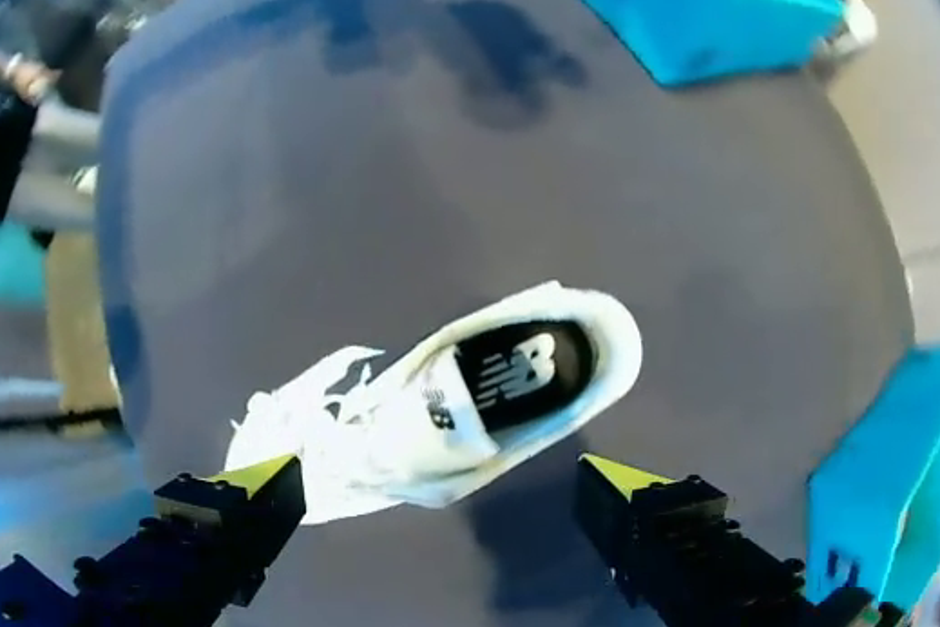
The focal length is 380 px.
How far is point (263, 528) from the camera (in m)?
0.078
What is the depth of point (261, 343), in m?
0.291
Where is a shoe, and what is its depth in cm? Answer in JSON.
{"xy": [379, 432], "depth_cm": 18.2}
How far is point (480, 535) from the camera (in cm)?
26.2
